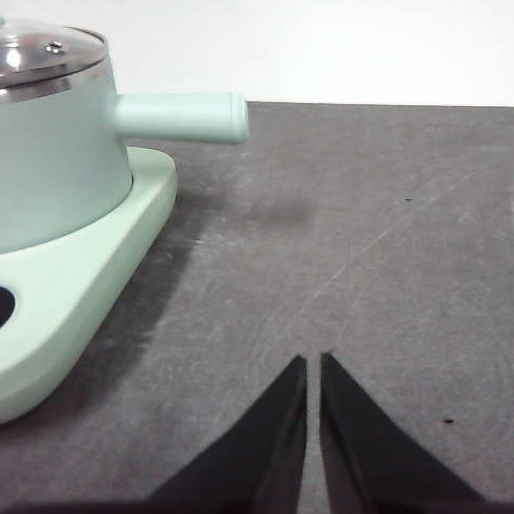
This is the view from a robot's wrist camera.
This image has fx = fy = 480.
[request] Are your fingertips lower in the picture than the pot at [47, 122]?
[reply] yes
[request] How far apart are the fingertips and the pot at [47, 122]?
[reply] 220mm
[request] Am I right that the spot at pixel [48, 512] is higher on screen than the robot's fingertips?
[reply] no
